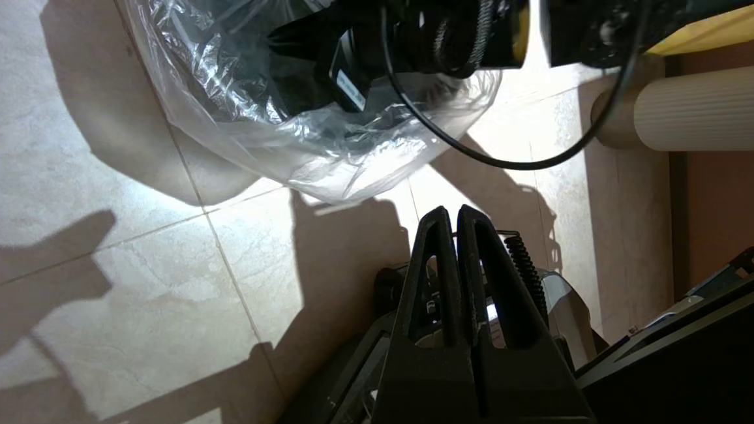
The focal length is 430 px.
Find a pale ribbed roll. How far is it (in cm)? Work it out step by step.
Pixel: (726, 109)
Endpoints: (732, 69), (733, 150)
Size in pixels = sqrt((733 - 732)^2 + (150 - 69)^2) = 81 px
True size ≈ 14.5 cm
Depth = focal length * true size / size in pixels = 430 * 14.5 / 81 = 77.0 cm
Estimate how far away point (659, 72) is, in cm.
108.6
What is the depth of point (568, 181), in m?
0.94
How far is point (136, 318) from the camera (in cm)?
50.6
